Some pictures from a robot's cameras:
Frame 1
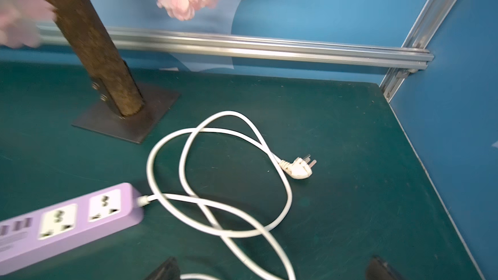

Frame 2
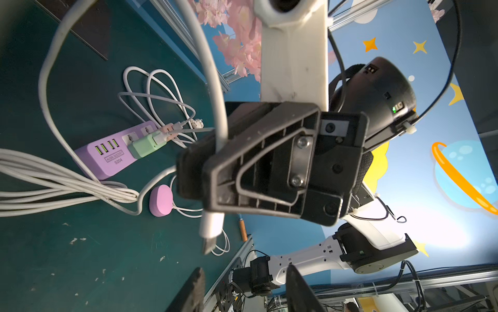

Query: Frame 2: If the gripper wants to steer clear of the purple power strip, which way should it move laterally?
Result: right
